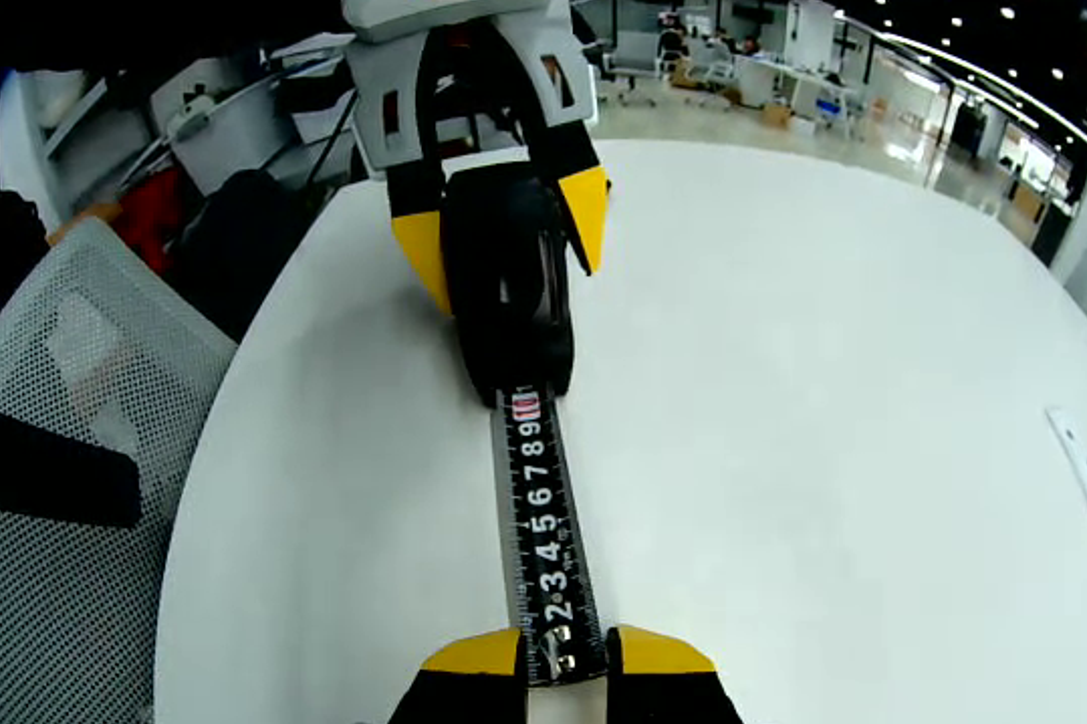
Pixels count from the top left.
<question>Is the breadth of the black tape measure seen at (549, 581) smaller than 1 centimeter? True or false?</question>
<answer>false</answer>
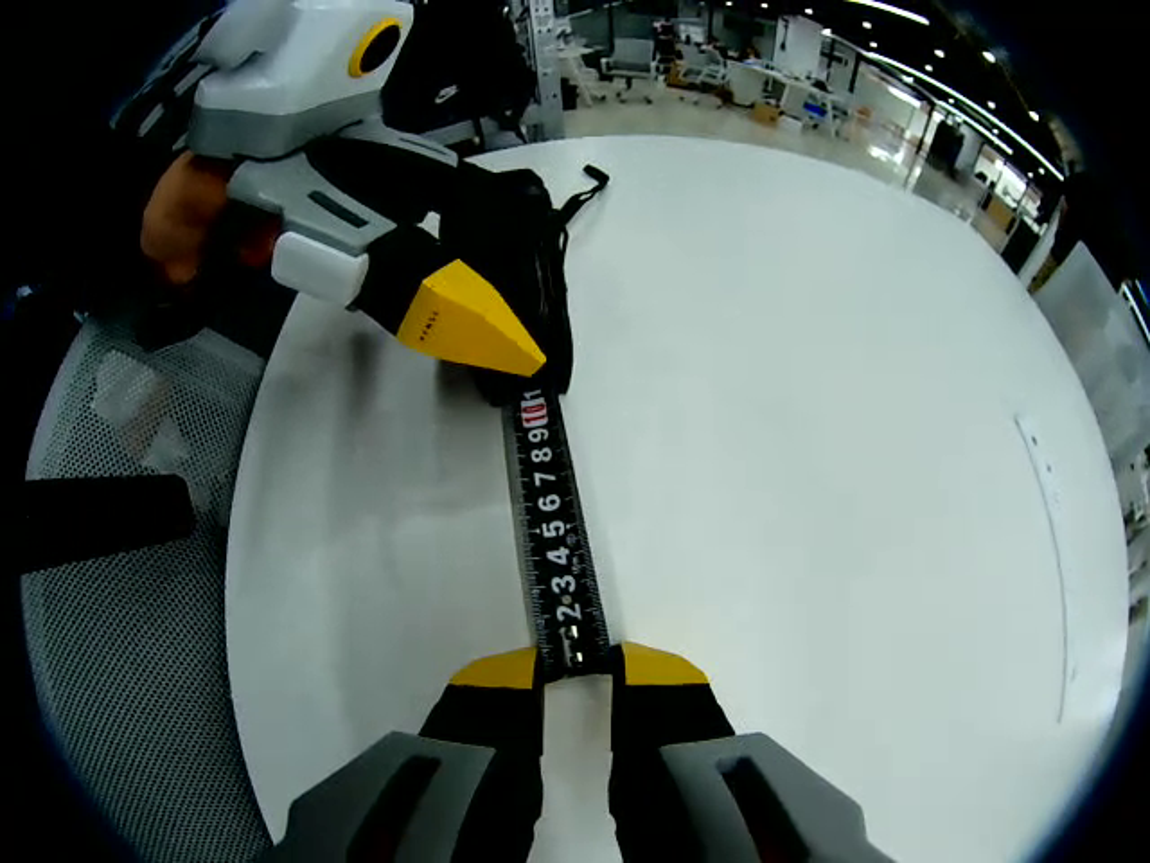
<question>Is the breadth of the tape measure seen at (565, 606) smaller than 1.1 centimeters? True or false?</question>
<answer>false</answer>
